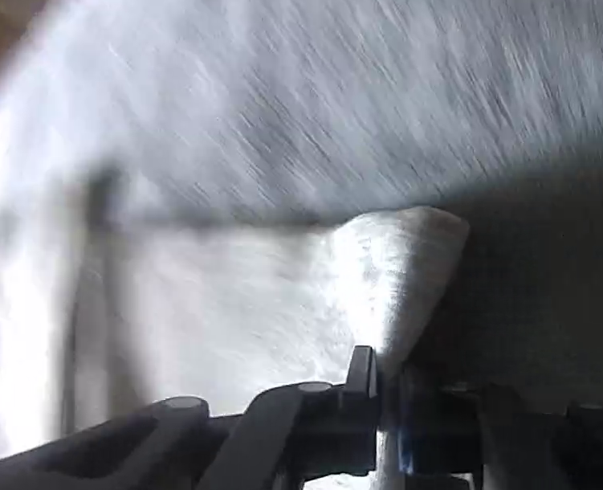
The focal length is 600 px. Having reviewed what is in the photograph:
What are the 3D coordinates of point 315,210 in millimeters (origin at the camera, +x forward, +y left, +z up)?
(233, -6, 13)

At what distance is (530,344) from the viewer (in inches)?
5.96

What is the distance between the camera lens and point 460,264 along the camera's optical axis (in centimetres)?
17.5

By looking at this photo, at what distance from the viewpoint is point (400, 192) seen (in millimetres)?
203

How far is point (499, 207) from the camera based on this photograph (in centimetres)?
17.0

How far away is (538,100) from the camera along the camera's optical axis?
0.560 ft

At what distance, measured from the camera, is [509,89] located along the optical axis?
18.1cm

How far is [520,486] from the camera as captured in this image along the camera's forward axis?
0.07 metres

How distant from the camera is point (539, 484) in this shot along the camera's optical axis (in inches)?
2.59

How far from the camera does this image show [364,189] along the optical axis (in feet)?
0.71
